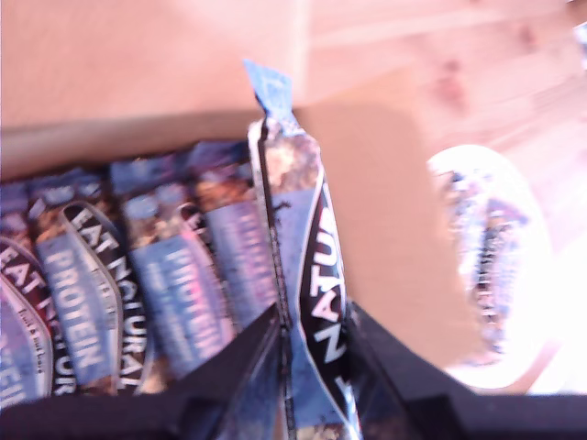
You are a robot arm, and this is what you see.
point <156, 52> depth (from camera) ... 13.9 centimeters
point <83, 325> distance to camera ... 18.8 centimeters
range to point <551, 312> ... 45.3 centimeters
point <305, 154> depth from viewpoint ... 12.0 centimeters
d(point <305, 154>, point <156, 52>) ... 6.5 centimeters
